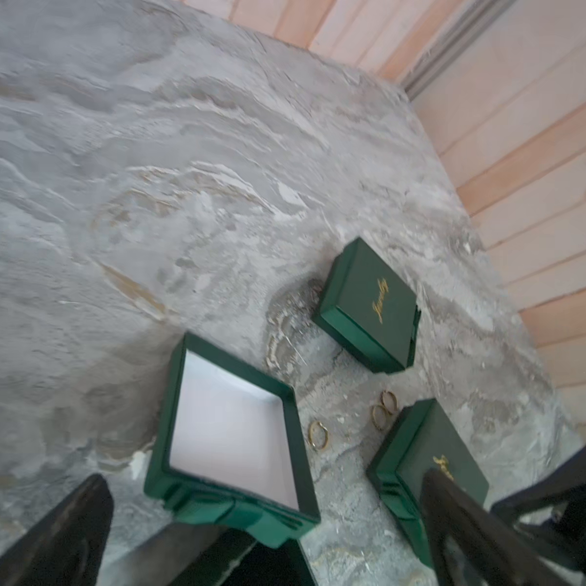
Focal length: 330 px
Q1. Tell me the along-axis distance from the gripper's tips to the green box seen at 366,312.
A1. Roughly 6.8 inches

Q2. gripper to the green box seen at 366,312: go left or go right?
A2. Right

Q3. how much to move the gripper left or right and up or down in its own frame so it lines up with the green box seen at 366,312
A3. Right: 3.3 inches, down: 1.6 inches

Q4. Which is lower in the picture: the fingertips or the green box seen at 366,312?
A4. The fingertips

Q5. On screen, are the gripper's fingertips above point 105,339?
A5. No

